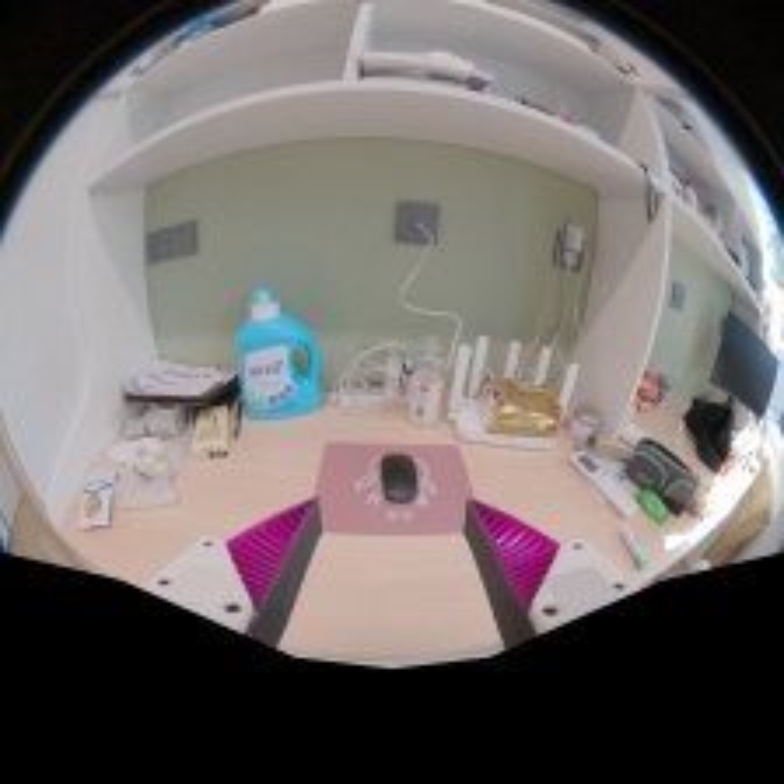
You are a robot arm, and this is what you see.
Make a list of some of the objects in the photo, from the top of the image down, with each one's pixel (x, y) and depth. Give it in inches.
1. clear plastic bottle: [428, 372]; 23.4 in
2. white cable: [362, 372]; 28.5 in
3. blue detergent bottle: [271, 390]; 23.6 in
4. gold package: [512, 411]; 22.7 in
5. white wifi router: [470, 414]; 25.3 in
6. black computer mouse: [397, 470]; 19.7 in
7. pink mouse pad: [348, 495]; 18.6 in

